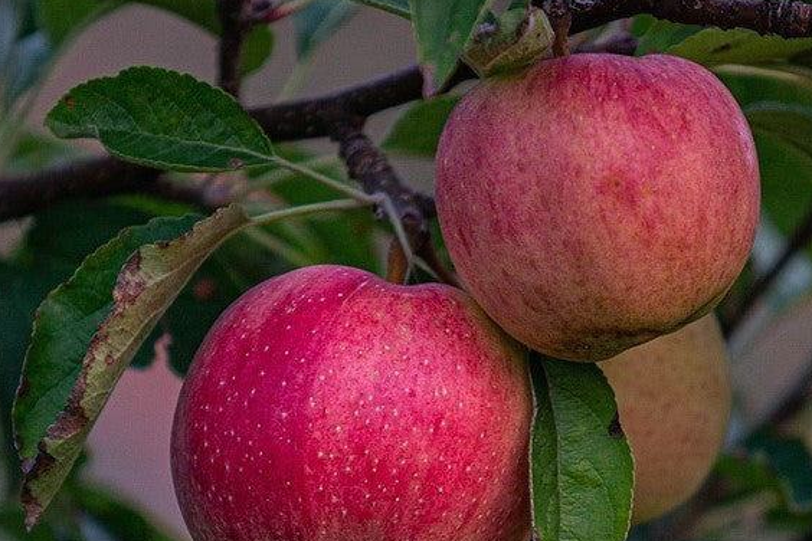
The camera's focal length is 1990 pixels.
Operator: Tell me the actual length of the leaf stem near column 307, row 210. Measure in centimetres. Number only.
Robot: 2.7
